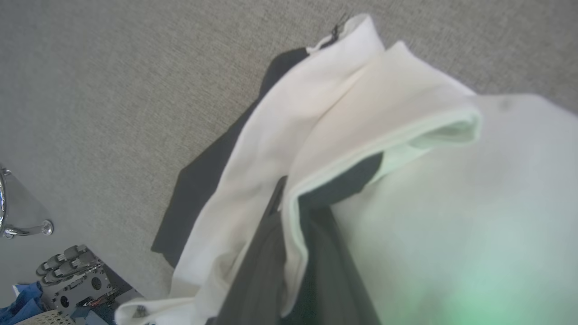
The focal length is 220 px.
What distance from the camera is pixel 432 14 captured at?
0.322 ft

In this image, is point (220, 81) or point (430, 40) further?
point (220, 81)

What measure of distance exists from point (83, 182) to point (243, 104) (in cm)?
13.1

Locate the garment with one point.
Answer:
(451, 203)

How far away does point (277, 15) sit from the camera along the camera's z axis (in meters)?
0.111

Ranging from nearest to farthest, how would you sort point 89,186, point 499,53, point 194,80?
point 499,53 < point 194,80 < point 89,186

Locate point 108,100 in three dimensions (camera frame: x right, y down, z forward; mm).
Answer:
(-115, -38, 137)

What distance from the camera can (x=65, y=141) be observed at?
150 millimetres

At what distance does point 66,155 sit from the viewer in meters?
0.151

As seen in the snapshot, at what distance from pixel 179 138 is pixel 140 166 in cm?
3.4

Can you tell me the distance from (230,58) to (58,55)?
132mm

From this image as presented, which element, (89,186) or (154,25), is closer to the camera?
(154,25)

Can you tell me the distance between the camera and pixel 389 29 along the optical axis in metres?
0.102

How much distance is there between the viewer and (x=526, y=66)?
92mm

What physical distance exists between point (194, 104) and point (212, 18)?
4.7 centimetres

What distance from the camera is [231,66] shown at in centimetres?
11.7

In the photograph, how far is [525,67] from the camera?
92mm

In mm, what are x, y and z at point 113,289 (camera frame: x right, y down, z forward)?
(-317, 230, 385)
